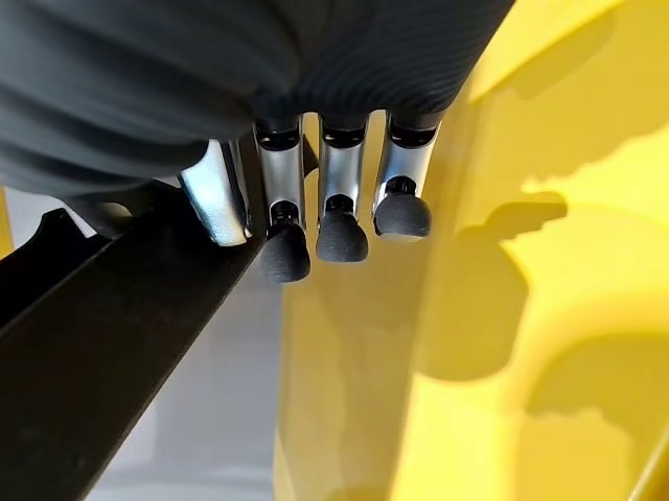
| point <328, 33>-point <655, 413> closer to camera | point <328, 33> |
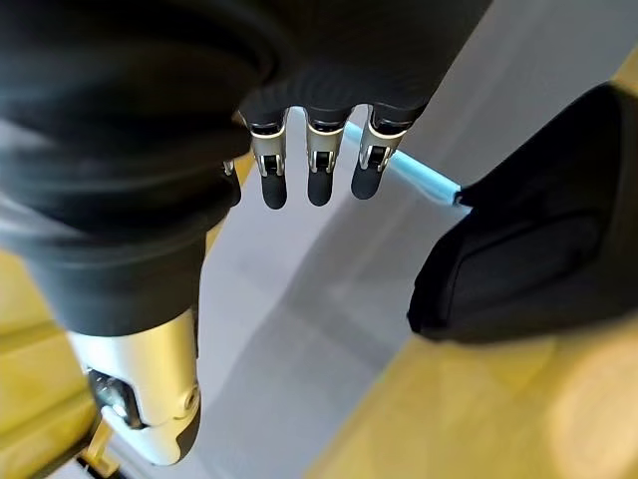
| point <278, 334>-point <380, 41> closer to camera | point <380, 41> |
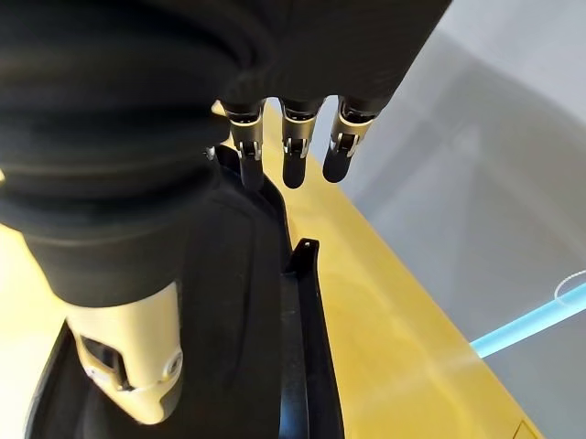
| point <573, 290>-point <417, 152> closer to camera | point <573, 290> |
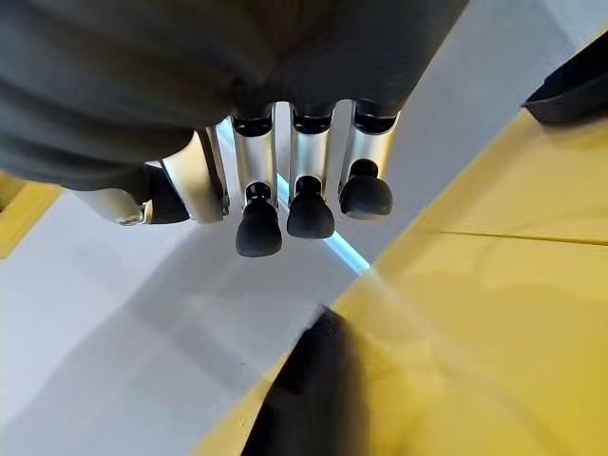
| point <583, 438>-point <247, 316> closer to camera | point <583, 438> |
